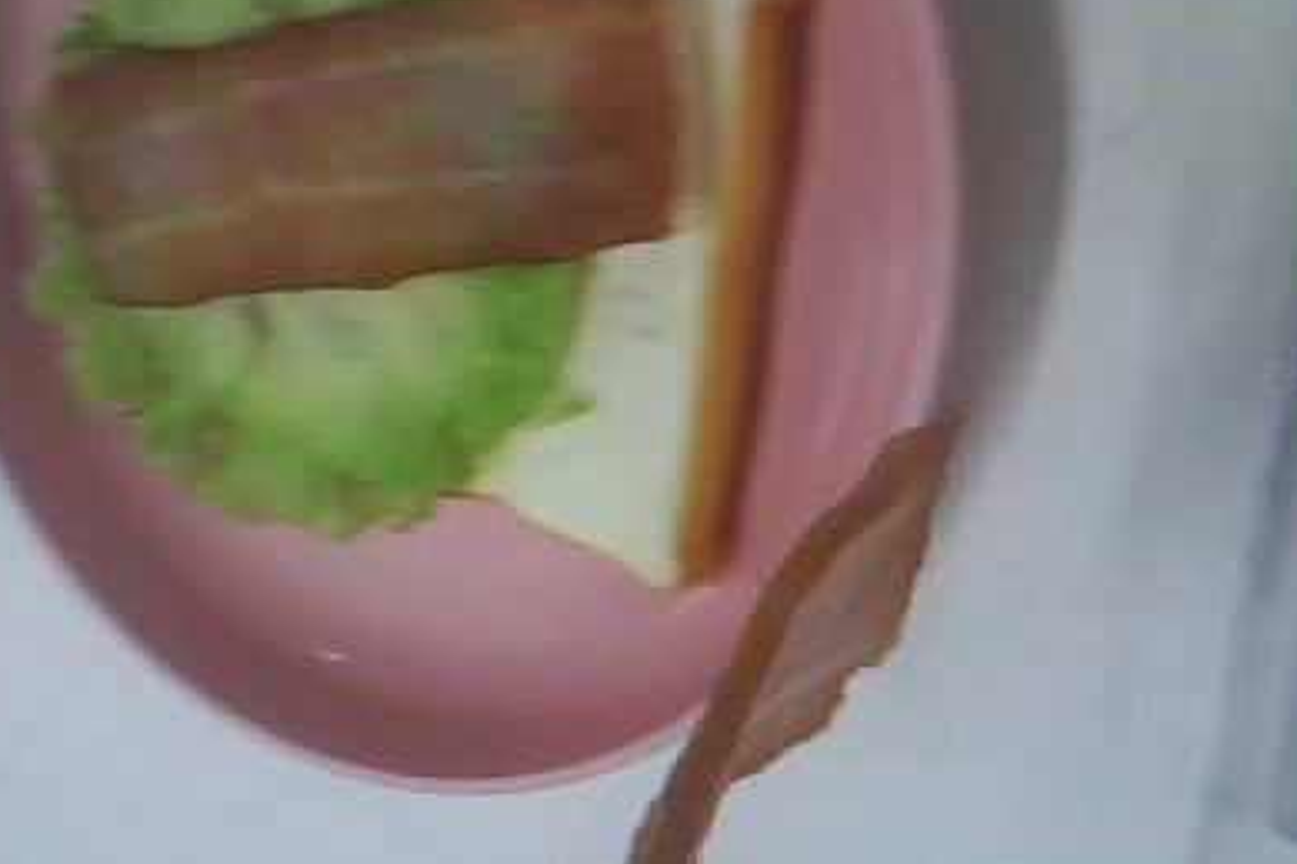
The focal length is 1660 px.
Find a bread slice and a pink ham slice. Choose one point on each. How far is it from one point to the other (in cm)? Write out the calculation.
Bread slice: at (631, 478), depth ≈ 28.3 cm
Pink ham slice: at (475, 128), depth ≈ 27.0 cm
Gap in the image plane ≈ 6.1 cm
Depth gap = 28.3 − 27.0 = 1.3 cm
Total distance = √(gap in the image plane² + depth gap²) = √(6.1² + 1.3²) = 6.2 cm
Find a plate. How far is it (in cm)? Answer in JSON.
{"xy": [468, 652], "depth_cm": 32.3}
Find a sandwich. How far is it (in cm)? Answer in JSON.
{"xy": [415, 195], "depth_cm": 27.9}
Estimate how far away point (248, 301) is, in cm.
30.5
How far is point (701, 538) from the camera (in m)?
0.29
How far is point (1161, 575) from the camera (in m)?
0.28
